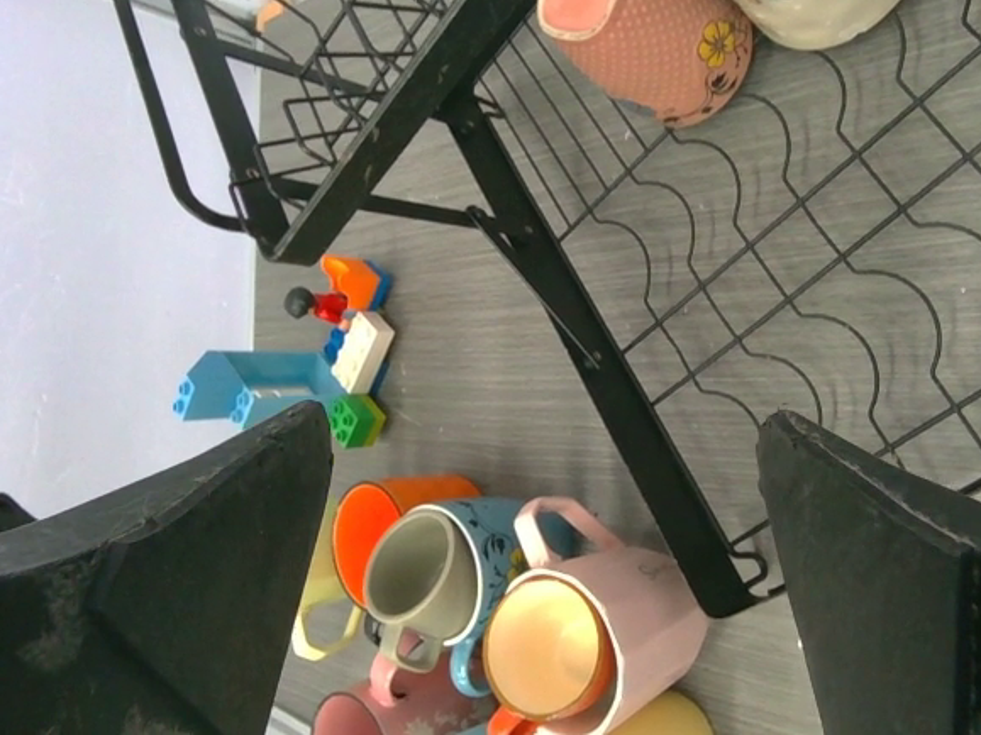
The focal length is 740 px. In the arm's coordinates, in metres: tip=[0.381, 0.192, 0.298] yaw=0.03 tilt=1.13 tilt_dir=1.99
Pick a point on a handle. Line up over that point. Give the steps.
Handle: at (573, 513)
Where the gripper would land: (894, 424)
Gap right in the image: about -0.165 m
Gap up in the image: about -0.049 m
Image right, in the arm's axes = (cos(yaw), sin(yaw)) = (cos(0.03), sin(0.03)) = (1.000, 0.030)
Image up, in the arm's axes = (-sin(yaw), cos(yaw)) = (-0.030, 1.000)
Move = gap right * image right + gap up * image up = -0.165 * (1.000, 0.030) + (-0.049) * (-0.030, 1.000) = (-0.164, -0.054) m
Target = tip + move = (0.381, 0.192) + (-0.164, -0.054) = (0.217, 0.138) m
Length of the move = sqrt((-0.164)^2 + (-0.054)^2) = 0.173 m
Lined up already (within 0.02 m)? 0.173 >= 0.02, so no
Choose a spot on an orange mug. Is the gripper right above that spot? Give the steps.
Orange mug: at (373, 505)
Where the gripper would land: (894, 424)
Gap right in the image: about -0.333 m
Gap up in the image: about -0.054 m
Image right, in the arm's axes = (cos(yaw), sin(yaw)) = (cos(0.03), sin(0.03)) = (1.000, 0.030)
Image up, in the arm's axes = (-sin(yaw), cos(yaw)) = (-0.030, 1.000)
Move = gap right * image right + gap up * image up = -0.333 * (1.000, 0.030) + (-0.054) * (-0.030, 1.000) = (-0.331, -0.064) m
Target = tip + move = (0.381, 0.192) + (-0.331, -0.064) = (0.050, 0.128) m
Length of the move = sqrt((-0.331)^2 + (-0.064)^2) = 0.337 m
Lined up (within 0.02 m)? 0.337 >= 0.02, so no
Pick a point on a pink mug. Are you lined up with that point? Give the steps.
Pink mug: at (627, 581)
Where the gripper would land: (894, 424)
Gap right in the image: about -0.120 m
Gap up in the image: about -0.079 m
Image right, in the arm's axes = (cos(yaw), sin(yaw)) = (cos(0.03), sin(0.03)) = (1.000, 0.030)
Image up, in the arm's axes = (-sin(yaw), cos(yaw)) = (-0.030, 1.000)
Move = gap right * image right + gap up * image up = -0.120 * (1.000, 0.030) + (-0.079) * (-0.030, 1.000) = (-0.118, -0.083) m
Target = tip + move = (0.381, 0.192) + (-0.118, -0.083) = (0.263, 0.109) m
Length of the move = sqrt((-0.118)^2 + (-0.083)^2) = 0.144 m
Lined up (within 0.02 m)? 0.144 >= 0.02, so no
